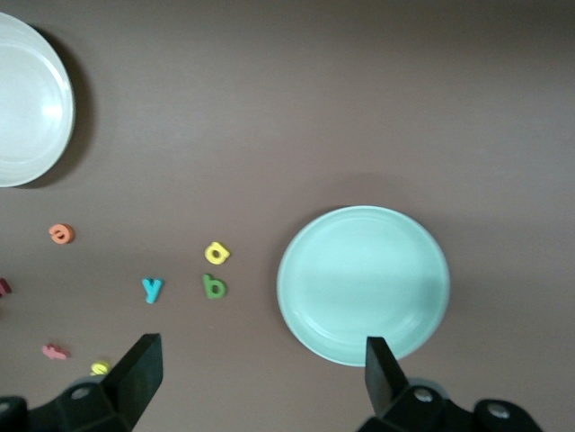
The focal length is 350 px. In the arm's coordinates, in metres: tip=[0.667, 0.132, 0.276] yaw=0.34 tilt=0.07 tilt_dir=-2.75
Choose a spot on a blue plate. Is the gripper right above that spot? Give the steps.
Blue plate: pixel (364, 272)
Going straight down, the gripper lands at: (292, 243)
Offset right in the picture ~ 0.088 m
Offset up in the picture ~ -0.040 m
Picture right, in the arm's axes = (cos(yaw), sin(yaw)) = (cos(0.34), sin(0.34)) = (0.943, 0.333)
Picture up, in the arm's axes = (-sin(yaw), cos(yaw)) = (-0.333, 0.943)
Move = offset right * picture right + offset up * picture up = 0.088 * (0.943, 0.333) + (-0.040) * (-0.333, 0.943) = (0.096, -0.008) m
Goal = tip + move = (0.667, 0.132) + (0.096, -0.008) = (0.763, 0.124) m
Length of the move = sqrt(0.096**2 + (-0.008)**2) = 0.096 m
Lined up (within 0.02 m)? 0.096 >= 0.02, so no
